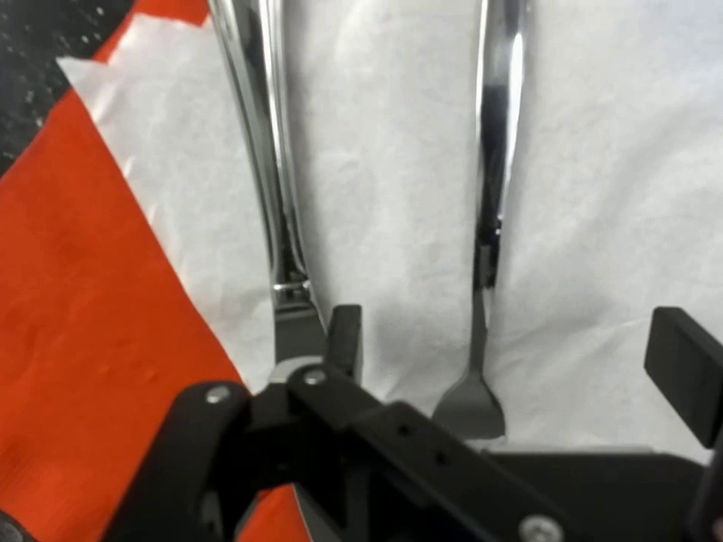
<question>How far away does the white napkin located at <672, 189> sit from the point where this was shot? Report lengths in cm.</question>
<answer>15.3 centimeters</answer>
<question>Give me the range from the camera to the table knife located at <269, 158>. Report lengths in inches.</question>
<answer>6.0 inches</answer>
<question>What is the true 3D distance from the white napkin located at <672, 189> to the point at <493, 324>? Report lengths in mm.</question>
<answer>65 millimeters</answer>
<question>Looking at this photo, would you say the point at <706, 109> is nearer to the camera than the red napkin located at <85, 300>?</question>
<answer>yep</answer>
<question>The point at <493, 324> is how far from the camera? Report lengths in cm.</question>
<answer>16.9 centimeters</answer>
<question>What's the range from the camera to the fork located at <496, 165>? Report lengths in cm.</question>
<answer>15.2 centimeters</answer>
